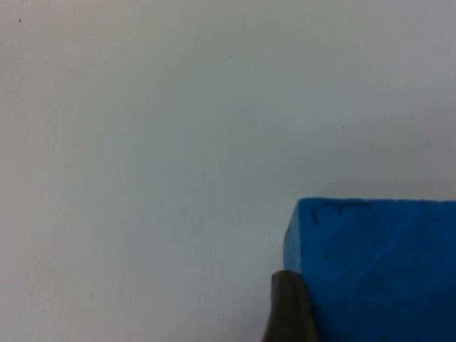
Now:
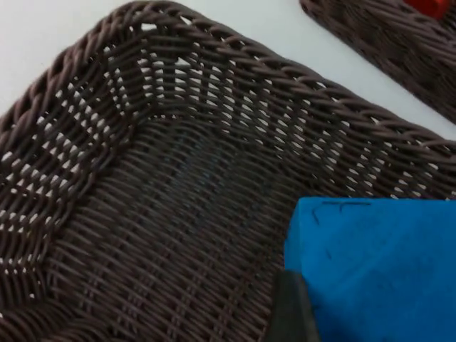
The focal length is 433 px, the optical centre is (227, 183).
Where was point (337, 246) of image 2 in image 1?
moved
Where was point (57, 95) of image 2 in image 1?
out of view
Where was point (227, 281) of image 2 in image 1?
out of view
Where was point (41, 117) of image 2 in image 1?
out of view
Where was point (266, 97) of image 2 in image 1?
out of view
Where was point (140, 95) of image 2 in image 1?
out of view
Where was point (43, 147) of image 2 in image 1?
out of view
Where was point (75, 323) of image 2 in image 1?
out of view
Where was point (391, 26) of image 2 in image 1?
out of view
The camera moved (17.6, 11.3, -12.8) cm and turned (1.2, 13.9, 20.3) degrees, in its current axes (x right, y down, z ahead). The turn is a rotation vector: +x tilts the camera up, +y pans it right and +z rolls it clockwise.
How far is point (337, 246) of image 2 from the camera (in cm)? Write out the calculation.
Match in image 1: it moved, so can't triangulate
Estimated depth: about 11.5 cm
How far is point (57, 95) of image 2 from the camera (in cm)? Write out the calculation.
Match in image 1: out of view, so can't triangulate
Estimated depth: about 21.7 cm
